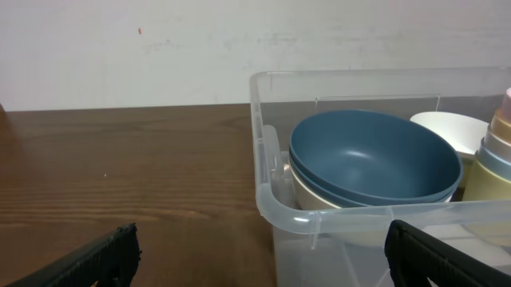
- How far to go forward till I'm level with the cream-coloured bowl seen at (x=307, y=195)?
- ~13.5 centimetres.
- In the left-right direction, how far is the cream-coloured bowl seen at (x=307, y=195) from the fingers?
- Right by 5.0 centimetres.
